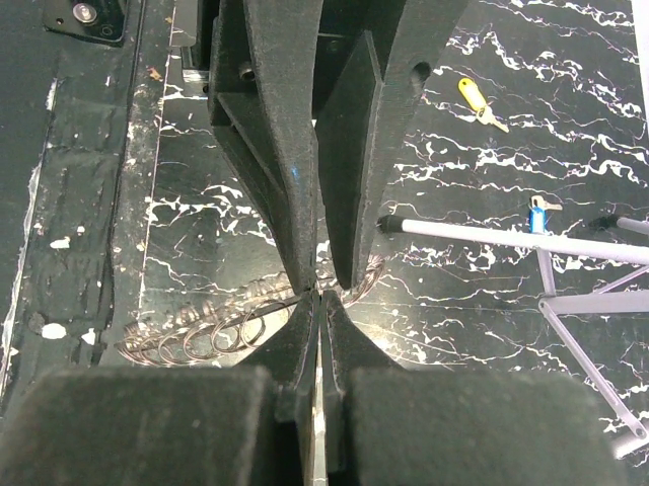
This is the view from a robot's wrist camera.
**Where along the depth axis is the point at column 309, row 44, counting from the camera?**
Approx. 10.5 centimeters.

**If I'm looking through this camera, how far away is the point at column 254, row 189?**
Approx. 16.0 centimeters.

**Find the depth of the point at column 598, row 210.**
Approx. 55.7 centimeters.

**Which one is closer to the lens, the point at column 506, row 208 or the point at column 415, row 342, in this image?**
The point at column 415, row 342.

